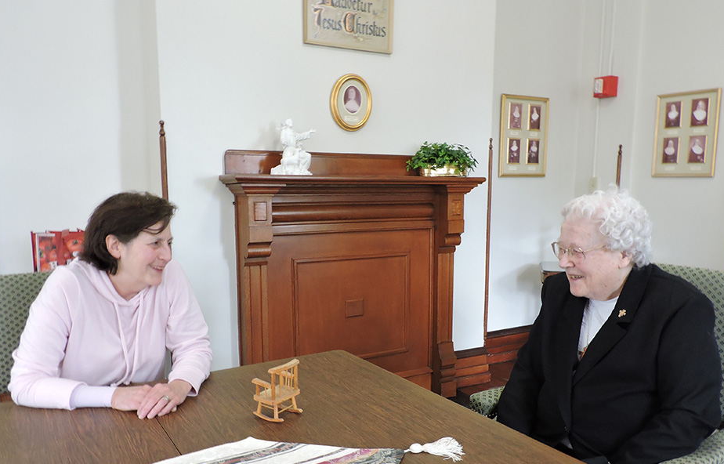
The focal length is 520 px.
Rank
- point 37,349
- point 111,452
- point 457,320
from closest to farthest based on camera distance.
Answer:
point 111,452 < point 37,349 < point 457,320

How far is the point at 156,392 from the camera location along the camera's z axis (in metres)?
1.24

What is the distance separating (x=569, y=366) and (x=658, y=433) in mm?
274

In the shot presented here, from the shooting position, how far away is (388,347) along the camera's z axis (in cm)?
303

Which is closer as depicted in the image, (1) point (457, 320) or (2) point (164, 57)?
(2) point (164, 57)

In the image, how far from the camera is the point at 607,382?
1422mm

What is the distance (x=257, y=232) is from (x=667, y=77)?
293 cm

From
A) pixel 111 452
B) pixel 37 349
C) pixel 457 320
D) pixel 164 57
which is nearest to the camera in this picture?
pixel 111 452

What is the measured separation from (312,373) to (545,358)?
0.70 meters

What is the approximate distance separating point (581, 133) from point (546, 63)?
0.63 m

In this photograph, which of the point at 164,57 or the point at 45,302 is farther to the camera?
the point at 164,57

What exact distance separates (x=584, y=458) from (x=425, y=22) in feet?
7.99

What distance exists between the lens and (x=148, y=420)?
46.2 inches

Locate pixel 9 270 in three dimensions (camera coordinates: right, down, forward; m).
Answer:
(-1.68, 0.18, 2.53)

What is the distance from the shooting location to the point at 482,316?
3385mm

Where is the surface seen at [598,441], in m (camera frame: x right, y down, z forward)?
(0.64, 0.57, 1.42)

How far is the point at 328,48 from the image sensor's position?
109 inches

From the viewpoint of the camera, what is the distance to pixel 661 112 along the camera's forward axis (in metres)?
3.51

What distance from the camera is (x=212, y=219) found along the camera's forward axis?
8.51 ft

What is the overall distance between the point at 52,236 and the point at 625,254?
7.46 ft

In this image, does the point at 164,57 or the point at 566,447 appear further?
the point at 164,57

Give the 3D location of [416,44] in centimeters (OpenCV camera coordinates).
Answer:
(31, -108, 299)

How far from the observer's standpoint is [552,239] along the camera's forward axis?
412 cm
